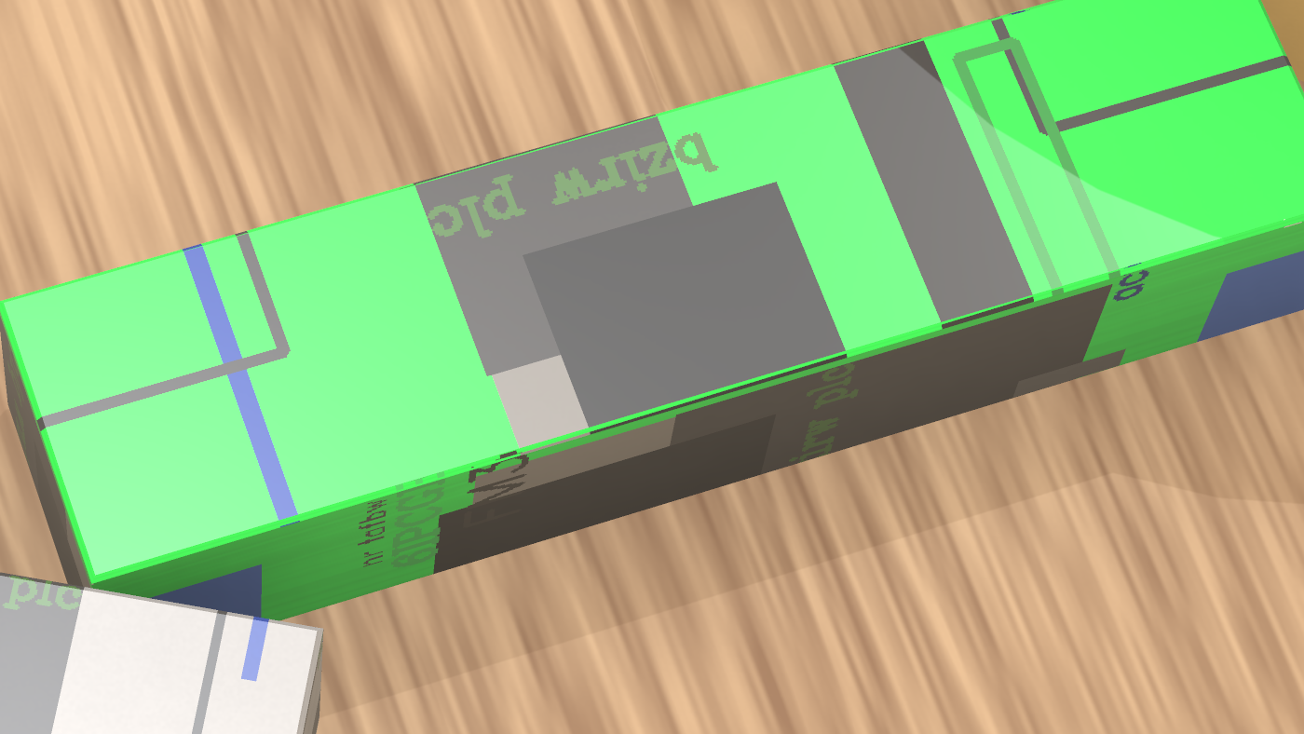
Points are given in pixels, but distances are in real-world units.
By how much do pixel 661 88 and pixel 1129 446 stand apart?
0.307 ft

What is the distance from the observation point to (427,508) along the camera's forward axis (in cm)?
68.3

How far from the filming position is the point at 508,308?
686mm

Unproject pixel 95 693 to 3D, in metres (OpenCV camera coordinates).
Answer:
(-0.077, 0.045, 0.657)

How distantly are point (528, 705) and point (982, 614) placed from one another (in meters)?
0.07

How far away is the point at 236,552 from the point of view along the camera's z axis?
26.48 inches

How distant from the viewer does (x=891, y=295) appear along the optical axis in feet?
2.27

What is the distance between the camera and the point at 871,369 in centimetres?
69.6

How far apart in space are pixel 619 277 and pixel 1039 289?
0.06 metres

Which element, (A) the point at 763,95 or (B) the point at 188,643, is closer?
(B) the point at 188,643

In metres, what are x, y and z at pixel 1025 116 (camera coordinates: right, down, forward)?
(0.056, -0.037, 0.706)

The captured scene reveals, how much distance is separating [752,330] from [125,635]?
10.2 cm

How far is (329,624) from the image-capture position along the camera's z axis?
0.70m

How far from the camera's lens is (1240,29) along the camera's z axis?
2.347 feet

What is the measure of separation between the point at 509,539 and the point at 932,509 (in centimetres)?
6.6

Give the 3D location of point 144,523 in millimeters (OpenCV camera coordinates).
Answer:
(-72, 22, 668)

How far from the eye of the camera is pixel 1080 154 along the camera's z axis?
704mm

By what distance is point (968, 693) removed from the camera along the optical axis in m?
0.71

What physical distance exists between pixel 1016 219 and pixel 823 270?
3.0 centimetres

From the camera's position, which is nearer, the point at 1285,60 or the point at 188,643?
the point at 188,643
